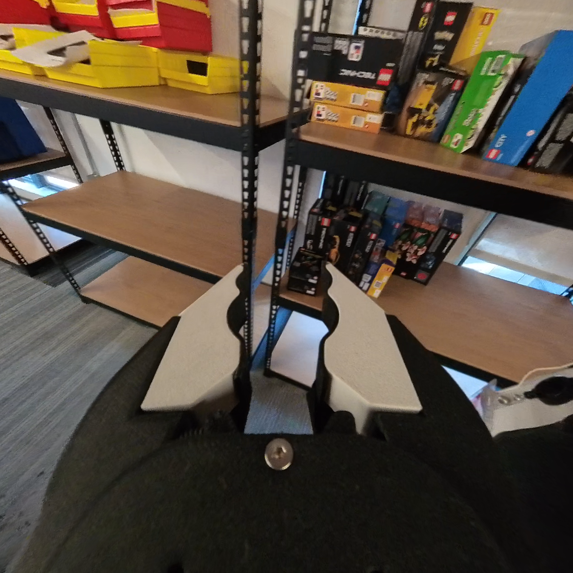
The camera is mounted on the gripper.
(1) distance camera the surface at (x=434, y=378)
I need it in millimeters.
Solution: 69 mm
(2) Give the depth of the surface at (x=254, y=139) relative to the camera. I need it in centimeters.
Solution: 58.9 cm
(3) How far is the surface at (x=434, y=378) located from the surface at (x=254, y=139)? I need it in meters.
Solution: 0.659 m
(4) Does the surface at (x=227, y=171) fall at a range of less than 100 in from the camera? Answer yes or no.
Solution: yes
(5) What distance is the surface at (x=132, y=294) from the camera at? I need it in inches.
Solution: 61.5 in
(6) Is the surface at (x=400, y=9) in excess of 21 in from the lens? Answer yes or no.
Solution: yes
